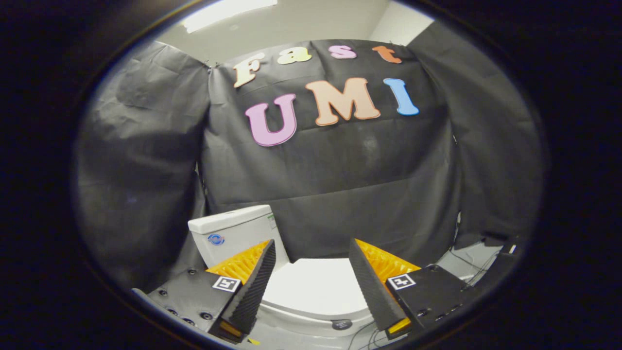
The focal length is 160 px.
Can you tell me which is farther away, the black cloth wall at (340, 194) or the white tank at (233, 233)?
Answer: The black cloth wall is further.
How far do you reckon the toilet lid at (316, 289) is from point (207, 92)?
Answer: Estimated: 137.5 cm.
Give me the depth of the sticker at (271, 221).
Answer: Its depth is about 64.1 cm.
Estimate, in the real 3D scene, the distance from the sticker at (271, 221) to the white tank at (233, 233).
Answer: About 20.8 cm, straight-line.
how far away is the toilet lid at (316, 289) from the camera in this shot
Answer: I'd estimate 36.8 cm.
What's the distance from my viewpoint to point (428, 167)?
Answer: Point (428, 167) sits about 76.0 cm away.
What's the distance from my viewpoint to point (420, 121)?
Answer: That's 72.5 cm.
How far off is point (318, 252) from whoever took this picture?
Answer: It's about 81.1 cm away.
